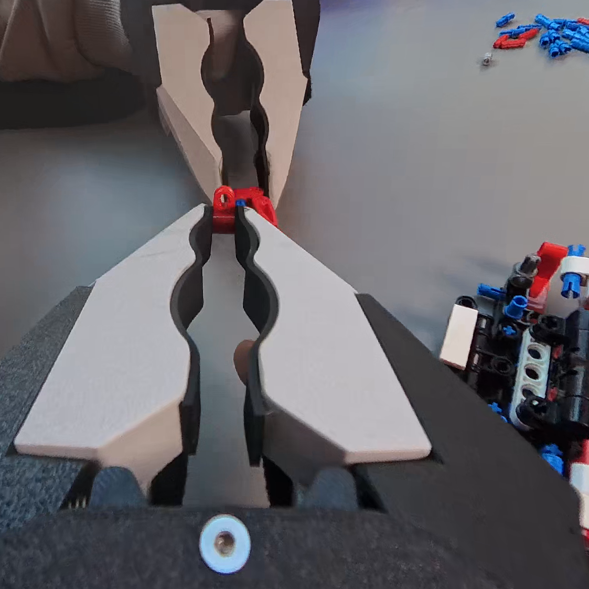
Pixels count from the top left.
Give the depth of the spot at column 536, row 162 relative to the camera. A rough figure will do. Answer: Around 25 centimeters
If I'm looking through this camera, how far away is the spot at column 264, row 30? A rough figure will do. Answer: Around 18 centimeters
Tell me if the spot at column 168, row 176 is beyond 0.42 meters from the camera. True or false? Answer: False
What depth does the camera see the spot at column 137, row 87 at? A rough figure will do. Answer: Around 30 centimeters
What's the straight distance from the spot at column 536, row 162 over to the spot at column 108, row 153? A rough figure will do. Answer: Around 26 centimeters
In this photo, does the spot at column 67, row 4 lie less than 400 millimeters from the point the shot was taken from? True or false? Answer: True
